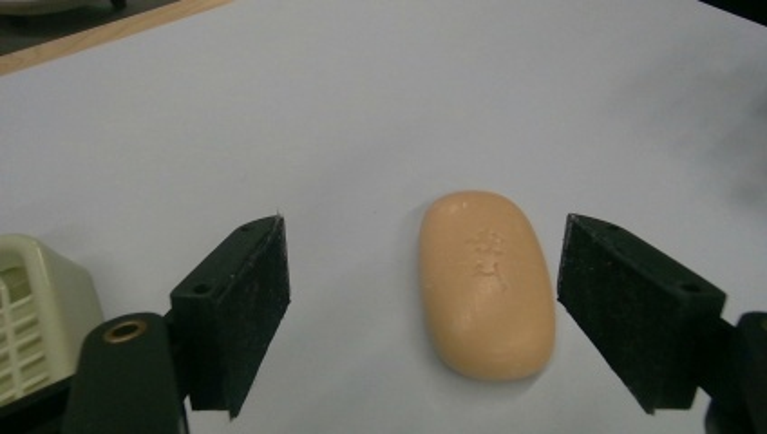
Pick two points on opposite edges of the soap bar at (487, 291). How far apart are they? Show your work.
True size ≈ 8.6 cm
Opposite edges: (487, 192), (487, 378)
Size in the image = 378 − 192 = 186 px
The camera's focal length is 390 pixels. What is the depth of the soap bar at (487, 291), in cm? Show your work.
Depth = focal length × true size / size in the image = 390 × 8.6 / 186 = 18.0 cm
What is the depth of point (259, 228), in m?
0.091
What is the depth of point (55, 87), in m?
0.277
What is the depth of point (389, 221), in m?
0.212
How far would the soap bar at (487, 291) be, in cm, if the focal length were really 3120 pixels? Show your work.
Depth = focal length × true size / size in the image = 3120 × 8.6 / 186 = 144.3 cm
